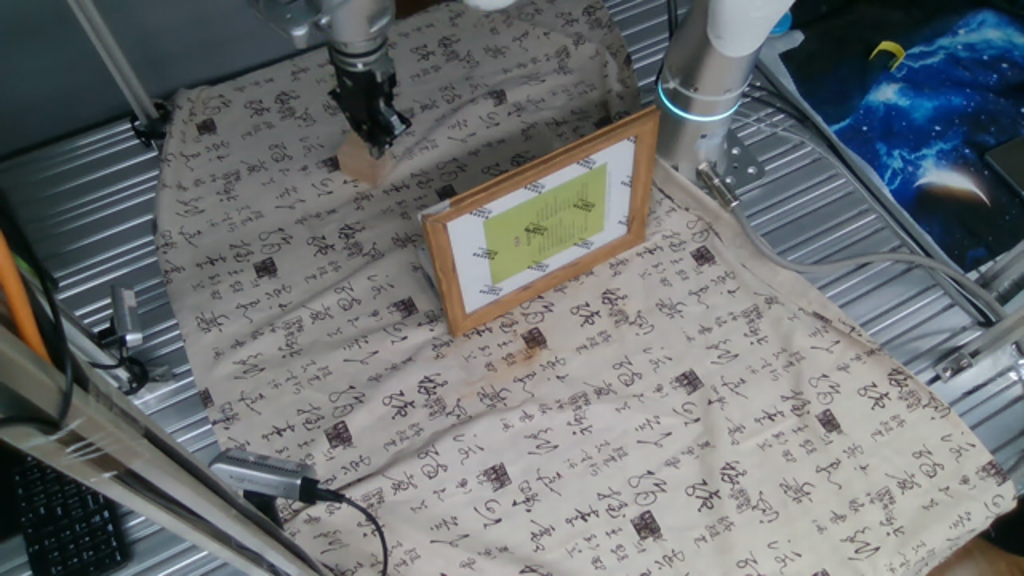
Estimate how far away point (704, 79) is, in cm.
101.6
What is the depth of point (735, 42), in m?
0.952
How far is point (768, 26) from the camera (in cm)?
94.4
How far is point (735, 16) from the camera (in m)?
0.906
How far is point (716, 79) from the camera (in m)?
1.012
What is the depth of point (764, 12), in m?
0.912
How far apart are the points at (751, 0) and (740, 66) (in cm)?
12.1
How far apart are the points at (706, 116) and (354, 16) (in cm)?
53.6
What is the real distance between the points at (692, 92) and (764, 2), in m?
0.170
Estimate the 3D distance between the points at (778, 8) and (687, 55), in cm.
13.1
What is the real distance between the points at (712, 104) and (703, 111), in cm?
1.7
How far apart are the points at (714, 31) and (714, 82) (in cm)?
9.2
